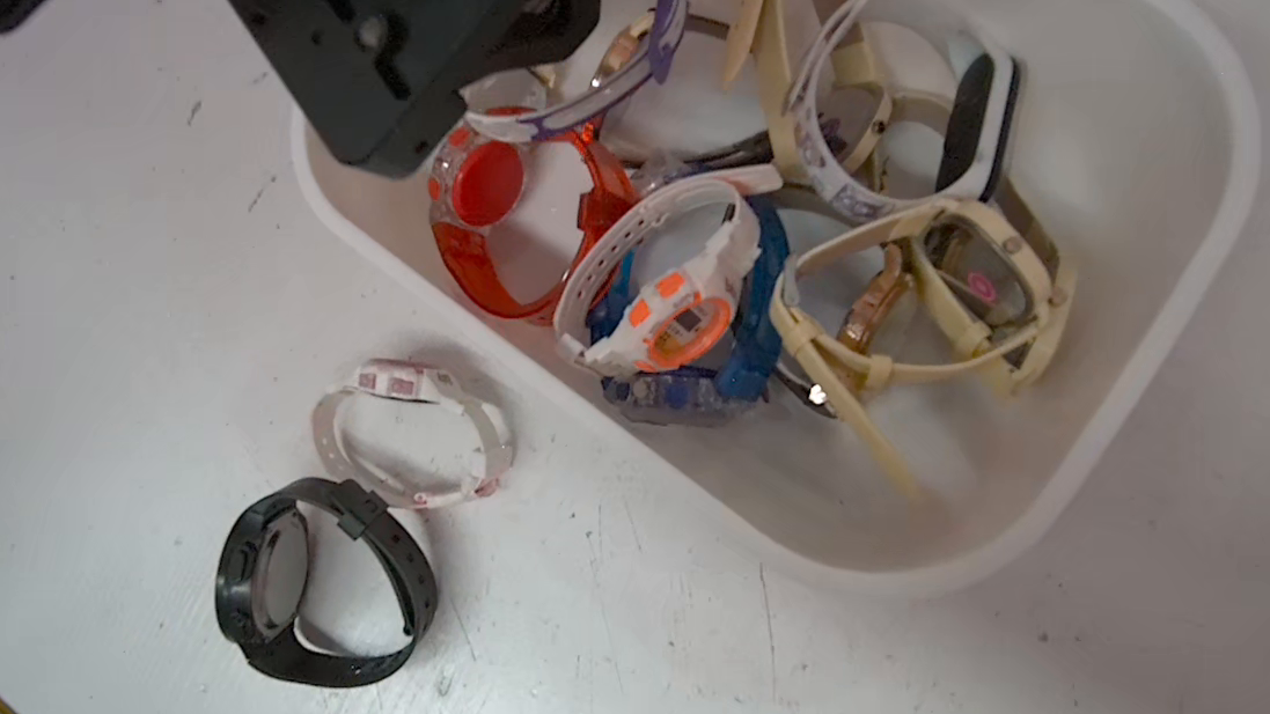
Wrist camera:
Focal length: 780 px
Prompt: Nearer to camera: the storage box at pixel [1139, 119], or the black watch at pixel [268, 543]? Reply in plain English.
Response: Between the storage box at pixel [1139, 119] and the black watch at pixel [268, 543], the lens is nearest to the storage box.

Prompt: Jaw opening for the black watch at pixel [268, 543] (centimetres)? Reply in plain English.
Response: In reality, the black watch at pixel [268, 543] is 6 centimetres wide.

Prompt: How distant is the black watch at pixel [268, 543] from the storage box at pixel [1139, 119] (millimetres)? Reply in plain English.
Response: The segment joining the storage box at pixel [1139, 119] and the black watch at pixel [268, 543] has a length of 282 millimetres.

